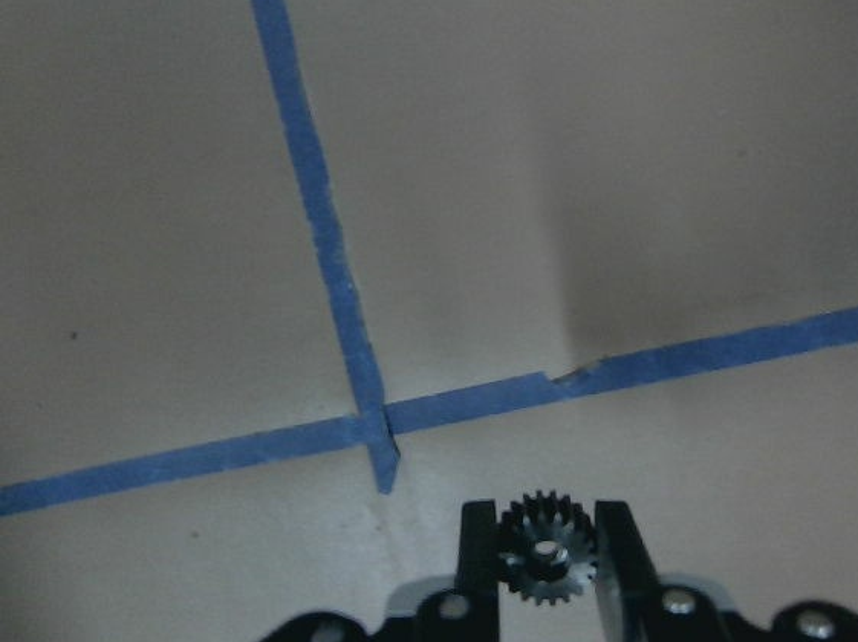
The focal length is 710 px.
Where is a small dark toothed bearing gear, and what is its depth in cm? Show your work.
Location: (548, 561)
Opposite edges: (547, 496), (547, 601)
Apparent size = 601 - 496 = 105 px
True size ≈ 2.1 cm
Depth = focal length * true size / apparent size = 710 * 2.1 / 105 = 14.2 cm
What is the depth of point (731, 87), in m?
0.20
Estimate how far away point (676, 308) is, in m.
0.21
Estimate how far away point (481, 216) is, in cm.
21.0
